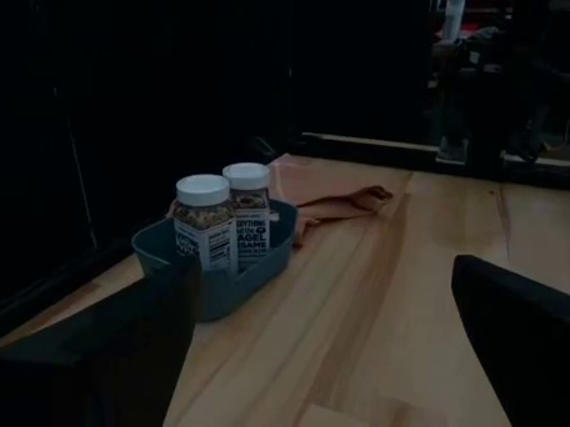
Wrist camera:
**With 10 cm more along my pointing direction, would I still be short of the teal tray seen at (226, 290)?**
Yes

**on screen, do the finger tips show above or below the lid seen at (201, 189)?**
Below

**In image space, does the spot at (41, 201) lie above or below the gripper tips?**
Above

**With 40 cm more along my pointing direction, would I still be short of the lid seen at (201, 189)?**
No

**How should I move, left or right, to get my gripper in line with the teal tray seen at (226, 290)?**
Left

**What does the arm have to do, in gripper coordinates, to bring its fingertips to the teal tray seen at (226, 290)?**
Left 6.9 cm, down 13.0 cm and forward 20.3 cm

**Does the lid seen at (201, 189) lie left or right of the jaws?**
Left

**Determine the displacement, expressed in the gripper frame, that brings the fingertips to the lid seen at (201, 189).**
Left 8.9 cm, down 4.7 cm and forward 22.7 cm

